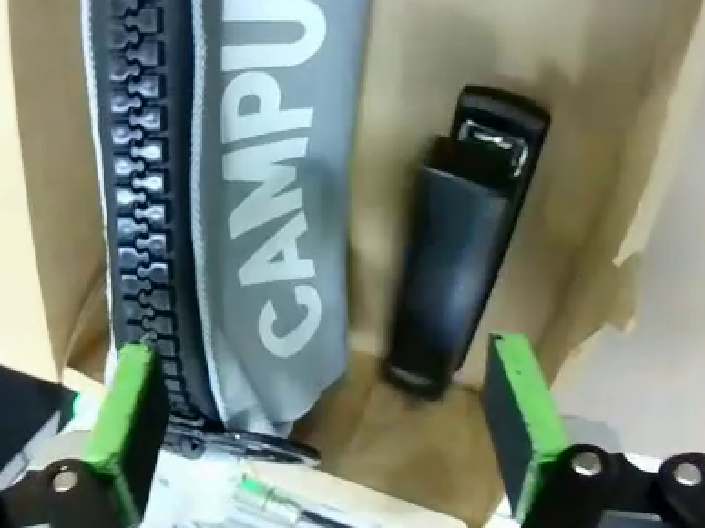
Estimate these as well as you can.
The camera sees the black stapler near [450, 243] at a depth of 21.0 cm.
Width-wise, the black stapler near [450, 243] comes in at 3.4 cm.
